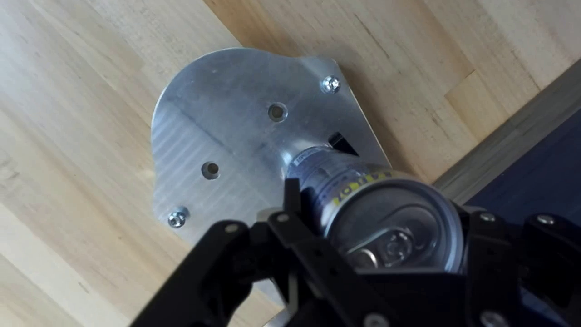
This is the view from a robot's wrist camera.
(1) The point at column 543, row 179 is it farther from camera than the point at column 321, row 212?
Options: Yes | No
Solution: Yes
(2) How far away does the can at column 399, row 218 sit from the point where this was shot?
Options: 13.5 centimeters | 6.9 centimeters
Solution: 13.5 centimeters
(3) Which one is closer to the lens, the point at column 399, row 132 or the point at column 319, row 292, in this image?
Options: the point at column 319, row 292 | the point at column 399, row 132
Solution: the point at column 319, row 292
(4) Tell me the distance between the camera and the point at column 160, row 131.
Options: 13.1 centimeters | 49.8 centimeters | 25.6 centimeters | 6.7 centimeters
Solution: 25.6 centimeters
